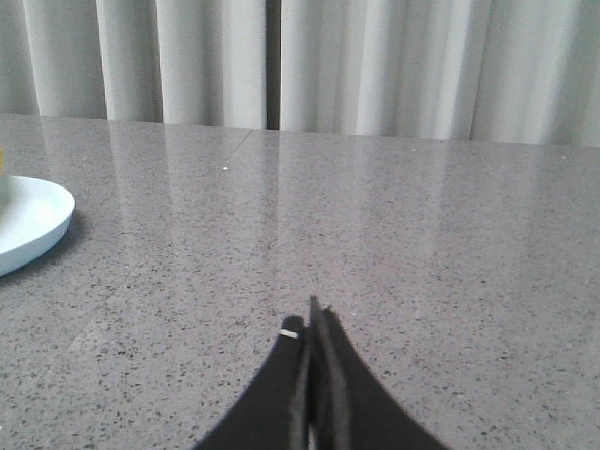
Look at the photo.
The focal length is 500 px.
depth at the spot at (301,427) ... 7.2 cm
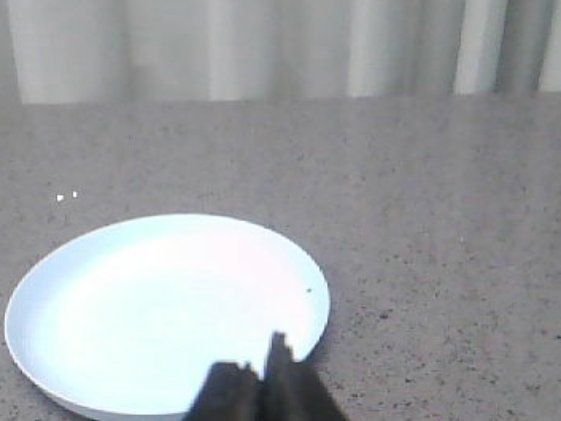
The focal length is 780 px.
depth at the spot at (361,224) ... 56.1 cm
